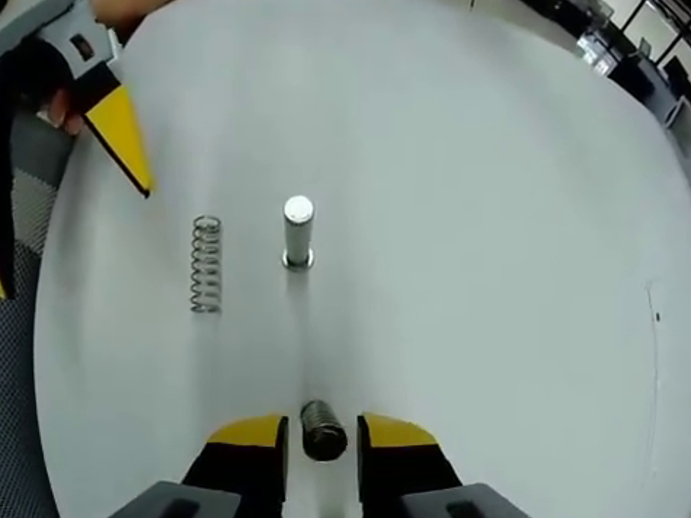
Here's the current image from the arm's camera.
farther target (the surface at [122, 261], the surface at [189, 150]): The surface at [189, 150]
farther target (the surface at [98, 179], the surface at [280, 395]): The surface at [98, 179]
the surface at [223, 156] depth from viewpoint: 183 mm
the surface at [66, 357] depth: 124 mm
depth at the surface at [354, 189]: 187 mm
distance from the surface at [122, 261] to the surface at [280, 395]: 123 mm
